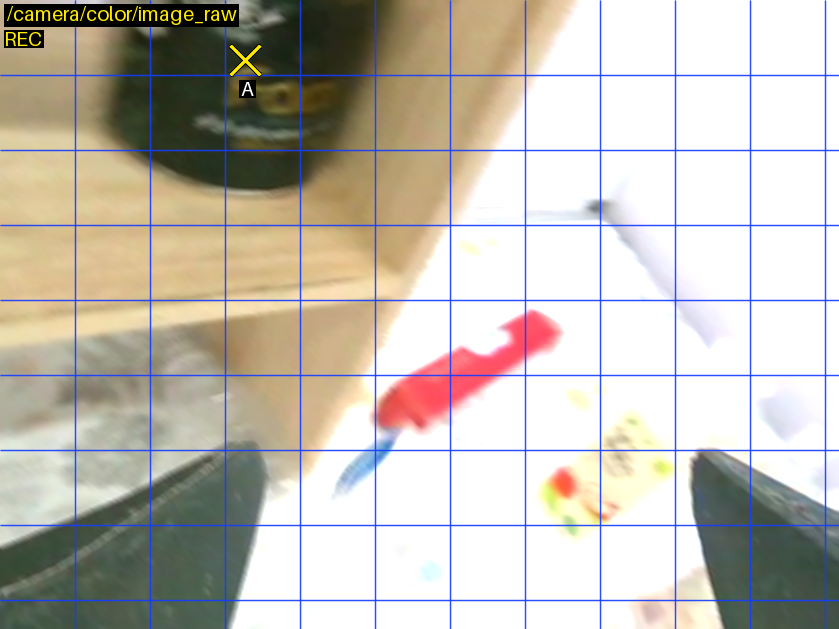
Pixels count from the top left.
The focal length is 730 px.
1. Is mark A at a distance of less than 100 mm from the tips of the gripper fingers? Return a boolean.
false
